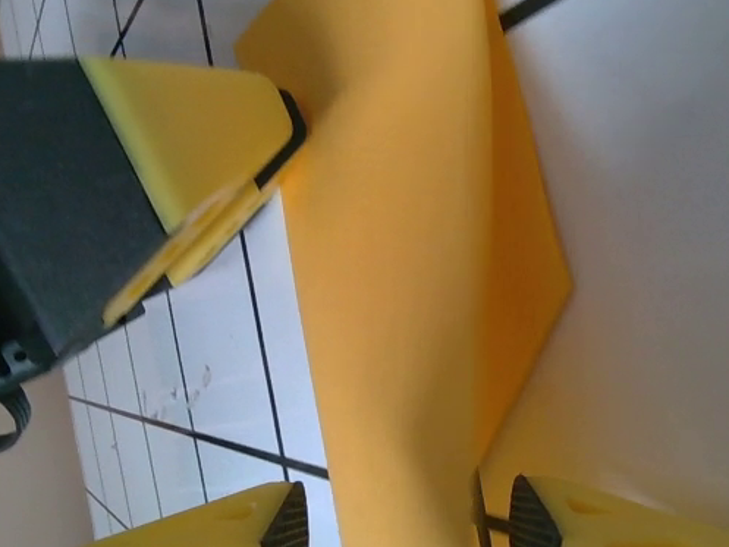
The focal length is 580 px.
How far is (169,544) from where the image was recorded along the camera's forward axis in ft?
0.233

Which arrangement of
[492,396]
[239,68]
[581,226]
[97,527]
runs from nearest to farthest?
[581,226], [492,396], [239,68], [97,527]

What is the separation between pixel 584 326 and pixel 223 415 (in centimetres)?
19.0

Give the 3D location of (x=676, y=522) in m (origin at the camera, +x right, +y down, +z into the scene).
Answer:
(0.039, 0.031, 0.069)

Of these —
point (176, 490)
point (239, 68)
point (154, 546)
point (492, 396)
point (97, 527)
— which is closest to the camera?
point (154, 546)

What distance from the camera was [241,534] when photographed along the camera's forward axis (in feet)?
0.235

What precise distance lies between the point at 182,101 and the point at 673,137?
0.089 meters

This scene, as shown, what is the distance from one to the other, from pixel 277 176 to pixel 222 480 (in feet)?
0.542

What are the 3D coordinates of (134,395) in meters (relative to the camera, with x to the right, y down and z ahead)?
(-0.150, 0.079, 0.382)

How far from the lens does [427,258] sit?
0.425 feet

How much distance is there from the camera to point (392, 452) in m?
0.151

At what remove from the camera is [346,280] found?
15.6cm

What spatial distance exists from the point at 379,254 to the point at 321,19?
0.205 ft

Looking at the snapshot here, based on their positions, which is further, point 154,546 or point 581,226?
point 581,226

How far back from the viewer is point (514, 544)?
8.9 centimetres

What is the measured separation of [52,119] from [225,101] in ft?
0.107

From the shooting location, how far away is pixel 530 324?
0.110 metres

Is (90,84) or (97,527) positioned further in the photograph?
(97,527)

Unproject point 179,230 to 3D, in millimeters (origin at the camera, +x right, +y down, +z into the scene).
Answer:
(-36, -8, 115)

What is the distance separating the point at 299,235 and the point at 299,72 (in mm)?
45

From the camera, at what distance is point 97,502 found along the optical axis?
0.583 m

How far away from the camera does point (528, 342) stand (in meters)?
0.111
